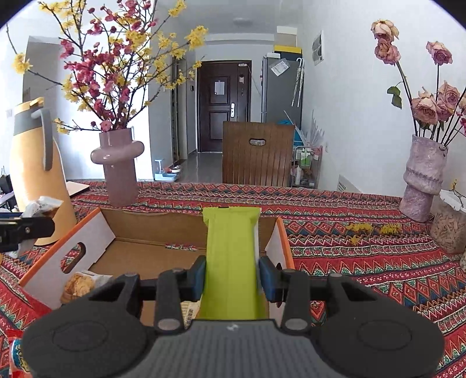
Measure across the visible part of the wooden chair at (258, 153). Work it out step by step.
Real size ~ 37.9 cm
Opposite edges: (222, 151), (292, 156)
Size in pixels = sqrt((292 - 222)**2 + (156 - 151)**2) = 70 px
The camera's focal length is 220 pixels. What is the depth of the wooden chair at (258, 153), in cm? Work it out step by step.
Depth = focal length * real size / size in pixels = 220 * 37.9 / 70 = 119.1 cm
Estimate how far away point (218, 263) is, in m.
0.129
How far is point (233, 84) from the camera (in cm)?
405.8
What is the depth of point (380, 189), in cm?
89.7
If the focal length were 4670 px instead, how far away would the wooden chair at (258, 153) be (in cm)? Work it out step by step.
Depth = focal length * real size / size in pixels = 4670 * 37.9 / 70 = 2528.5 cm
